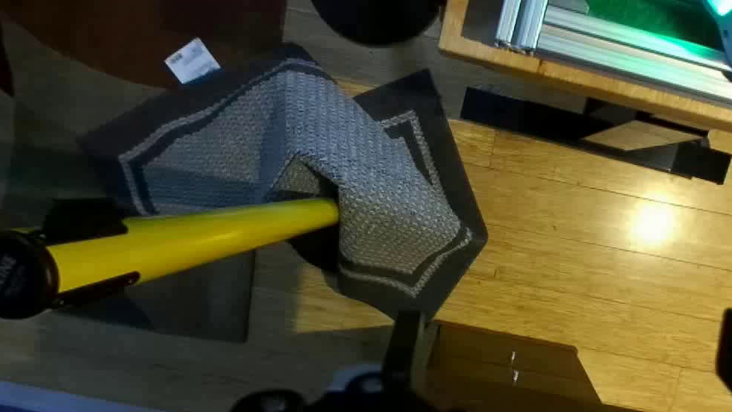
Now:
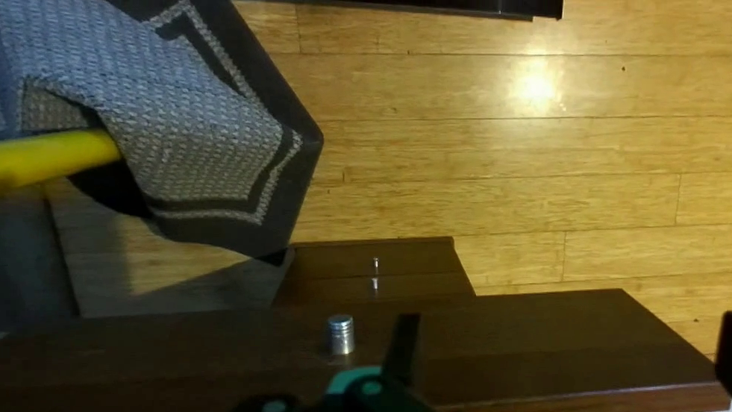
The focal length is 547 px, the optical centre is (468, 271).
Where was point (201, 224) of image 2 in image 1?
[369, 286]
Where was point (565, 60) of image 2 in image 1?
[713, 216]
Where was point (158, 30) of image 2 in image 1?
[386, 130]
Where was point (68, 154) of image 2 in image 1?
[315, 217]
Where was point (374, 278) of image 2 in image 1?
[515, 370]
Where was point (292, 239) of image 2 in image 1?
[437, 316]
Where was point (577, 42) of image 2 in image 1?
[727, 204]
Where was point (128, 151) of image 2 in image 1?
[347, 220]
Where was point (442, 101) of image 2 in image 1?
[596, 229]
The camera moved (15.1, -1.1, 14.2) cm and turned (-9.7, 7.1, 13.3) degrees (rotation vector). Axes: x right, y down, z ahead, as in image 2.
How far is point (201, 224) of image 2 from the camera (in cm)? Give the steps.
Match in image 1: (369, 286)
Lens distortion: small
Without the rotation = (369, 286) rotated by (9.7, -7.1, -13.3) degrees = (292, 224)
Parallax in x = 292 - 201 = 91 px
Pixels from centre = 292 - 468 = -176 px
Depth = (focal length * move right - pixels from centre * move ahead) / parallax = (547 * 15.1 - (-176) * 14.2) / 91 = (8259.7 - (-2499.2)) / 91 = 10758.9 / 91 = 118.2 cm
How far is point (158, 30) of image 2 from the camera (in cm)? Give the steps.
Match in image 1: (386, 130)
Lens distortion: small
Without the rotation = (386, 130) rotated by (9.7, -7.1, -13.3) degrees = (264, 54)
Parallax in x = 264 - 158 = 106 px
Pixels from centre = 264 - 468 = -204 px
Depth = (focal length * move right - pixels from centre * move ahead) / parallax = (547 * 15.1 - (-204) * 14.2) / 106 = (8259.7 - (-2896.8)) / 106 = 11156.5 / 106 = 105.2 cm
